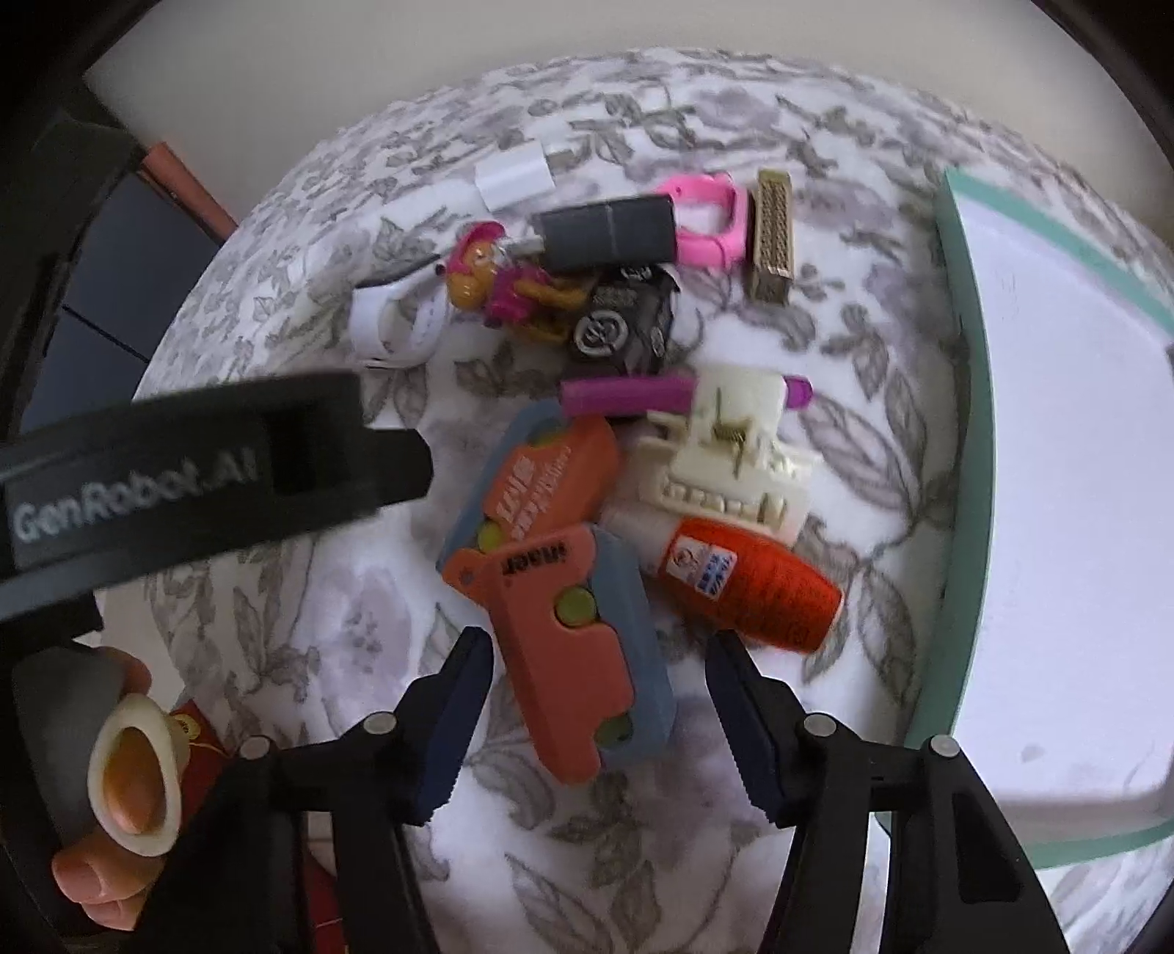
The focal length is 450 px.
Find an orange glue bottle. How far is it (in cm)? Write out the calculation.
Location: (727, 574)
Edge pixels: (699, 614), (735, 526)
Apparent size = sqrt((735 - 699)^2 + (614 - 526)^2) = 95 px
Physical size ≈ 2.7 cm
Distance from the camera = focal length * physical size / apparent size = 450 * 2.7 / 95 = 12.8 cm
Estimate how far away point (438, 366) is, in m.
0.192
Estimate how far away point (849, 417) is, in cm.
13.9
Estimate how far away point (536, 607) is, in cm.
11.1
